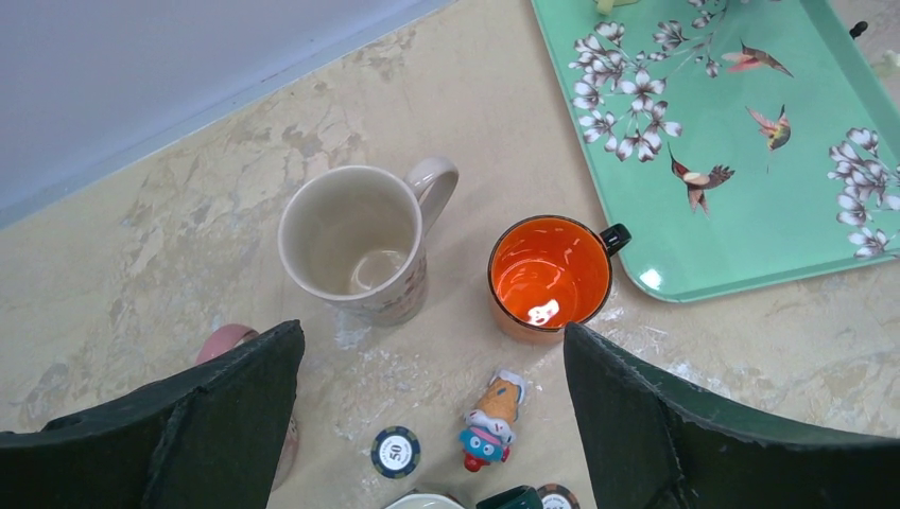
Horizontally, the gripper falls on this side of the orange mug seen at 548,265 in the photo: left
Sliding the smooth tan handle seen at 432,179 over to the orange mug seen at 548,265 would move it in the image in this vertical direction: down.
